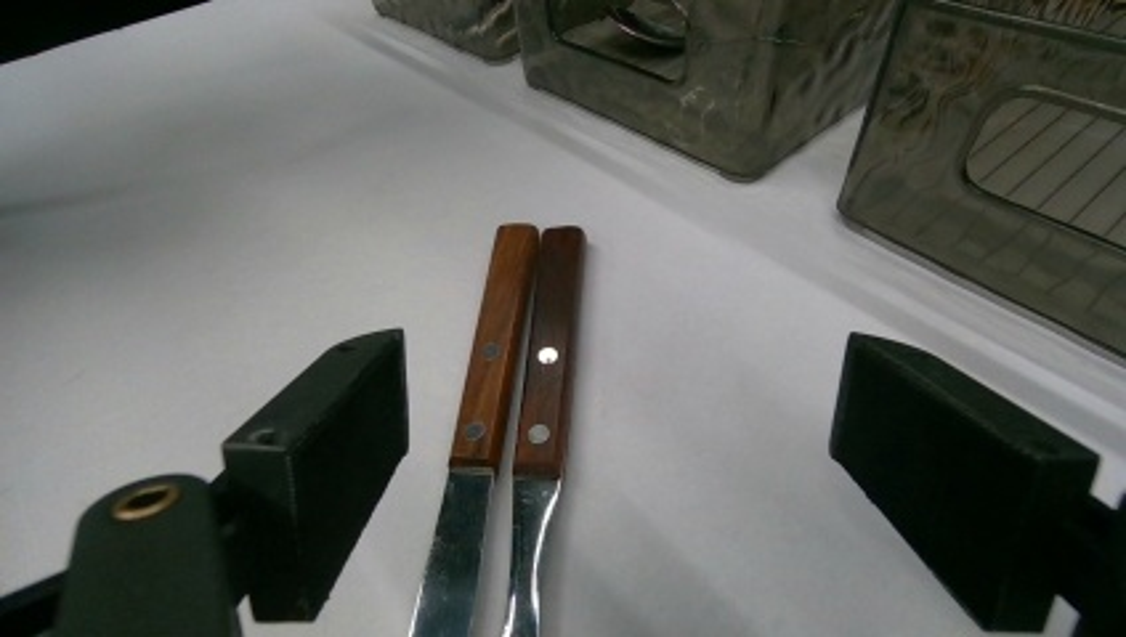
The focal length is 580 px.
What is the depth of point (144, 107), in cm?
35.2
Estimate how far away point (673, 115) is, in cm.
23.9
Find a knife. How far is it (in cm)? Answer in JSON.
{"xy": [447, 593], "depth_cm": 13.4}
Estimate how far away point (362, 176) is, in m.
0.270
